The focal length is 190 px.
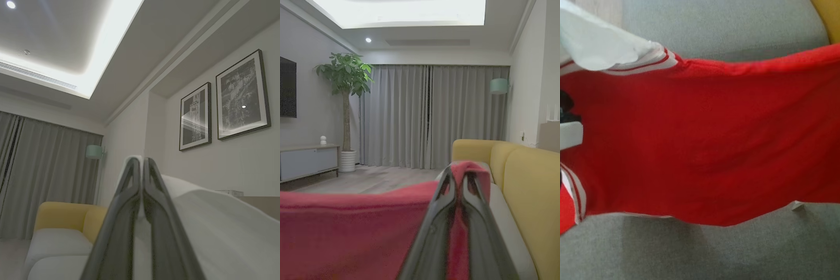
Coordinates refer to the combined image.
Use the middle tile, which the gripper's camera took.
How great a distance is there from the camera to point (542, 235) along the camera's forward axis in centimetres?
56.7

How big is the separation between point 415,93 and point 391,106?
0.558 metres

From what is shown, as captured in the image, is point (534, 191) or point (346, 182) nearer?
point (534, 191)

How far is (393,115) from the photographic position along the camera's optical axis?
4.050 meters

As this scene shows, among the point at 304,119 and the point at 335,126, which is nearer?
the point at 304,119

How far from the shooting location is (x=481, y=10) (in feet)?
8.477

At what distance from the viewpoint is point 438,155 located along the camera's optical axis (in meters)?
3.807

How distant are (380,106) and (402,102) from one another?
0.466 meters

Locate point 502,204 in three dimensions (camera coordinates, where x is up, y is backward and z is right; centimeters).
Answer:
(-38.4, -106.0, 49.3)

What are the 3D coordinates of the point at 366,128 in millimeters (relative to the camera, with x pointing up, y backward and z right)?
(213, -4195, -1065)

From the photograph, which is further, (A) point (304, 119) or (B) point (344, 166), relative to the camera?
(B) point (344, 166)

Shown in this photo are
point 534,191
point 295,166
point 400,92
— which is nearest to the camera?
point 534,191

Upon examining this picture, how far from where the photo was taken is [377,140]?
4.136 m

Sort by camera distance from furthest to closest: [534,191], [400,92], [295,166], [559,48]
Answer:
[400,92] → [295,166] → [559,48] → [534,191]

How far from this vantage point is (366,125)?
4.191 metres

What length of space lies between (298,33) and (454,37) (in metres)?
2.227

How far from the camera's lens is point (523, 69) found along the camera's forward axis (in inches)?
92.08

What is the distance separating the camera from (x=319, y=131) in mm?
3281

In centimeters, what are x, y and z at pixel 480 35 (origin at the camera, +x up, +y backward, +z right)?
(169.1, -308.0, 97.6)

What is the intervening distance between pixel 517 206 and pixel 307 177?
10.131 feet

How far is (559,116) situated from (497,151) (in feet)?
2.272

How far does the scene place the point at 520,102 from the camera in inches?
93.36

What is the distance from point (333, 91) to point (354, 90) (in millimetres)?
381
